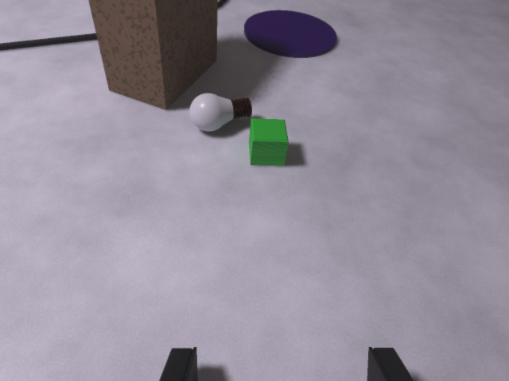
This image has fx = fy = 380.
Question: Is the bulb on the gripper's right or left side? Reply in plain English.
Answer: To line up with the bulb, the gripper must shift left.

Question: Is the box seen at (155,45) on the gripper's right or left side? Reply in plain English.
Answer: To line up with the box seen at (155,45), the gripper must shift left.

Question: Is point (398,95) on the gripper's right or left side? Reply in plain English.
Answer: To line up with point (398,95), the gripper must shift right.

